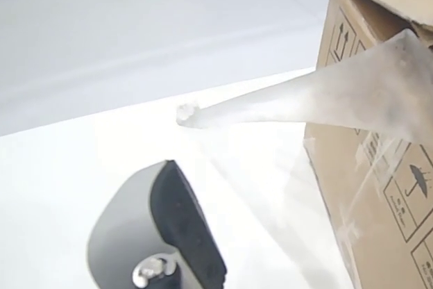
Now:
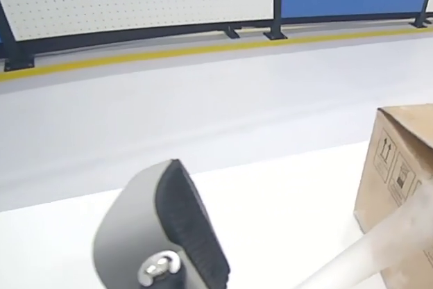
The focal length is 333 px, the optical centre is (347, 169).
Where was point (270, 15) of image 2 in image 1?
out of view
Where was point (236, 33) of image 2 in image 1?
out of view
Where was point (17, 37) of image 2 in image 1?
out of view
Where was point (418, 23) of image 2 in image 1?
out of view
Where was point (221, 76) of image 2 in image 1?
out of view
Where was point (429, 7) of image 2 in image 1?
out of view
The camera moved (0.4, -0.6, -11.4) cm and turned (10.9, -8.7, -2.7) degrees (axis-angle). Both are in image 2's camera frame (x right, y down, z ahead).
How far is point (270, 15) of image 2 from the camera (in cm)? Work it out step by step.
Same point in image 1: out of view, so can't triangulate
Estimated depth ≈ 230.0 cm
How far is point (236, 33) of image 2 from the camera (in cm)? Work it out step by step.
Same point in image 1: out of view, so can't triangulate
Estimated depth ≈ 231.4 cm
